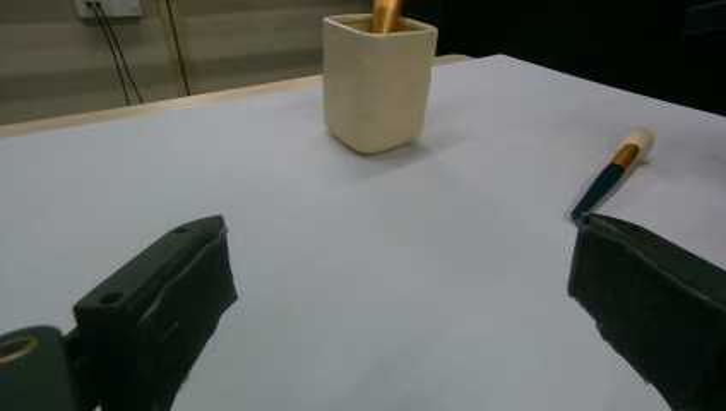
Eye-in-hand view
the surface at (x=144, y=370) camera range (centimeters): 6.1
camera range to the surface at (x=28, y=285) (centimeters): 20.9
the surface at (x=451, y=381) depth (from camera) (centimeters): 17.7
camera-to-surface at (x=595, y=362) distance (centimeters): 18.9
